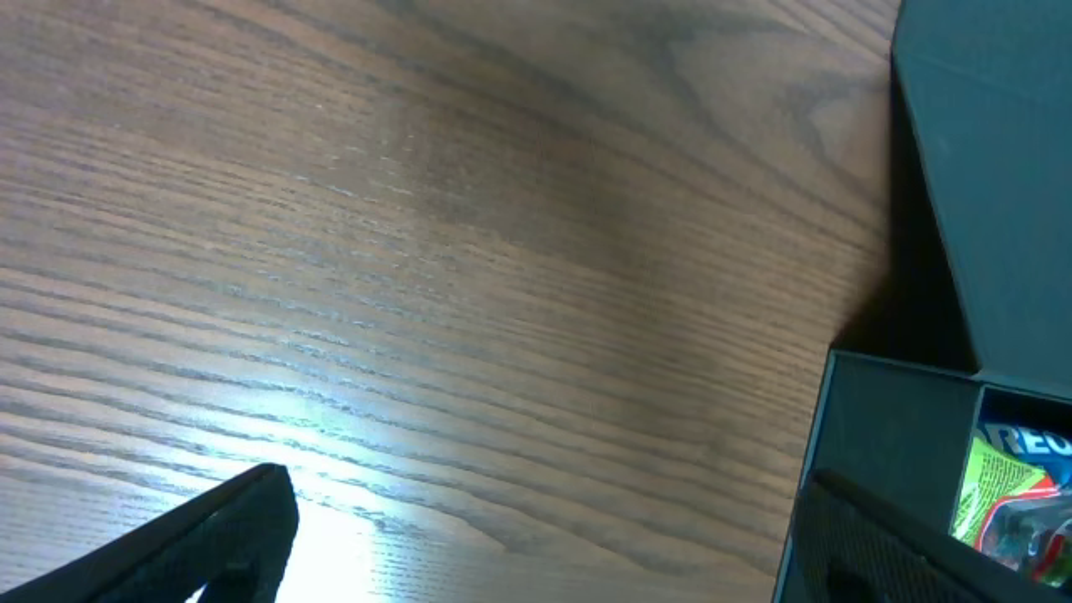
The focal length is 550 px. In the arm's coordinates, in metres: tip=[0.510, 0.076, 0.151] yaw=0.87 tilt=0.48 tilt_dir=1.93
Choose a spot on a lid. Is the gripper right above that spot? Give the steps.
Lid: at (980, 49)
Where the gripper would land: (451, 362)
Offset right in the picture ≈ 0.291 m
Offset up in the picture ≈ 0.170 m
Picture right, in the arm's axes = (cos(yaw), sin(yaw)) = (cos(0.87), sin(0.87)) = (0.645, 0.764)
Picture up, in the arm's axes = (-sin(yaw), cos(yaw)) = (-0.764, 0.645)
Move = offset right × picture right + offset up × picture up = 0.291 × (0.645, 0.764) + 0.170 × (-0.764, 0.645) = (0.058, 0.332) m
Goal = tip + move = (0.510, 0.076) + (0.058, 0.332) = (0.568, 0.408) m
Distance to move = √(0.058² + 0.332²) = 0.337 m
Lined up (within 0.02 m)? 0.337 ≥ 0.02, so no
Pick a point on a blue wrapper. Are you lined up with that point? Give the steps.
Blue wrapper: at (1041, 446)
Where the gripper would land: (451, 362)
Offset right in the picture ≈ 0.298 m
Offset up in the picture ≈ -0.046 m
Picture right, in the arm's axes = (cos(yaw), sin(yaw)) = (cos(0.87), sin(0.87)) = (0.645, 0.764)
Picture up, in the arm's axes = (-sin(yaw), cos(yaw)) = (-0.764, 0.645)
Move = offset right × picture right + offset up × picture up = 0.298 × (0.645, 0.764) + (-0.046) × (-0.764, 0.645) = (0.227, 0.198) m
Goal = tip + move = (0.510, 0.076) + (0.227, 0.198) = (0.737, 0.274) m
Distance to move = √(0.227² + 0.198²) = 0.301 m
Lined up (within 0.02 m)? 0.301 ≥ 0.02, so no
